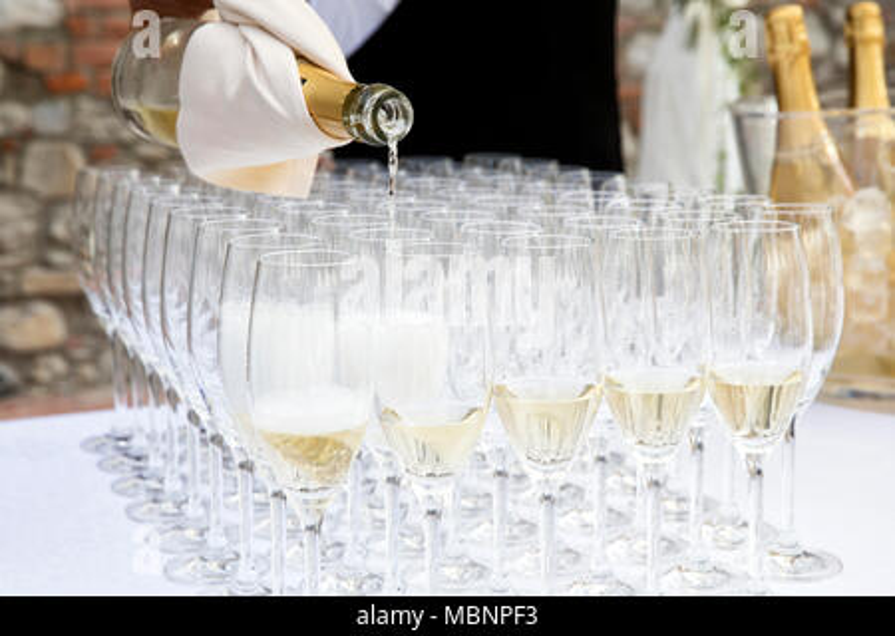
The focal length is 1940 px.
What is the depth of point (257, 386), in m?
0.986
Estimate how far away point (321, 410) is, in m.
0.988
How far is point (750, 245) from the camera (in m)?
1.111
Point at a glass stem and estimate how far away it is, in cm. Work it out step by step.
Pixel: (788, 491)
Edge pixels: (786, 549), (796, 414)
Apparent span = √((796 − 786)² + (549 − 414)²) = 135 px
Physical span ≈ 8.0 cm
Distance from the camera = focal length × physical span / apparent span = 1940 × 8.0 / 135 = 115.0 cm
